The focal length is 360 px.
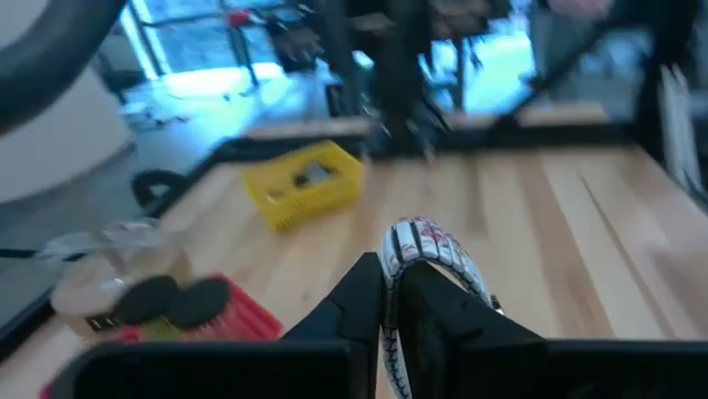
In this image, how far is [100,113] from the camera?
1.059 ft

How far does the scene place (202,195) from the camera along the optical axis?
61.0cm

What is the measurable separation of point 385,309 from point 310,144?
0.63m

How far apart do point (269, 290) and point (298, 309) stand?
48mm

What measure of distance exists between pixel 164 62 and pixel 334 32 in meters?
5.17

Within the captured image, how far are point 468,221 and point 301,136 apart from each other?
1.358 ft

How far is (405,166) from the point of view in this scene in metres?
0.58

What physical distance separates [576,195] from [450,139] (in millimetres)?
212

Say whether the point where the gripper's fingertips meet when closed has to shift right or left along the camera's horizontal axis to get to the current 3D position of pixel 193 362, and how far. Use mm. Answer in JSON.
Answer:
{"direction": "left", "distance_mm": 26}

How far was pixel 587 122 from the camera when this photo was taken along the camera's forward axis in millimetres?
578

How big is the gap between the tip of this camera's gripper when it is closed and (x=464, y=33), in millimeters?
258

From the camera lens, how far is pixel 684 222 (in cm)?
38.4

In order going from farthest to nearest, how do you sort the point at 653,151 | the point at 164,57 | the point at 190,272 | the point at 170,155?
the point at 164,57, the point at 170,155, the point at 653,151, the point at 190,272

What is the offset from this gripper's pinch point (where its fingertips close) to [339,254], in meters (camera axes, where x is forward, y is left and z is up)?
(0.320, 0.031, -0.043)

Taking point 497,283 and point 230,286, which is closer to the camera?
point 230,286

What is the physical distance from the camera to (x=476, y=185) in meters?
0.51

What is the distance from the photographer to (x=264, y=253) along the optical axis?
0.45 meters

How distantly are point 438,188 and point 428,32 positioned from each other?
10.10 inches

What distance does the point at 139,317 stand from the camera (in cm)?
24.9

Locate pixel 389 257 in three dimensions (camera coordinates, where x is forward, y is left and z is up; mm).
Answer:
(93, -9, -14)

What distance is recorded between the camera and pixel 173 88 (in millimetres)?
4529

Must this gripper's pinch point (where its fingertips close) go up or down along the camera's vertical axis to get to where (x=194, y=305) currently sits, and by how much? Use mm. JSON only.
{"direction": "down", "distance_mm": 52}

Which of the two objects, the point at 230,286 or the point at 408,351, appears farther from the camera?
the point at 230,286

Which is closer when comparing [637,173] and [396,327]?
[396,327]

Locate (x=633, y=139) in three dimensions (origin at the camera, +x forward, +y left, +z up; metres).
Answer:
(0.525, -0.411, 0.094)

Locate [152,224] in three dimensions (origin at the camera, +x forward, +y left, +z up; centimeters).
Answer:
(52.2, 30.0, -3.2)

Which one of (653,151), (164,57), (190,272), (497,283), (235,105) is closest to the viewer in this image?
(497,283)
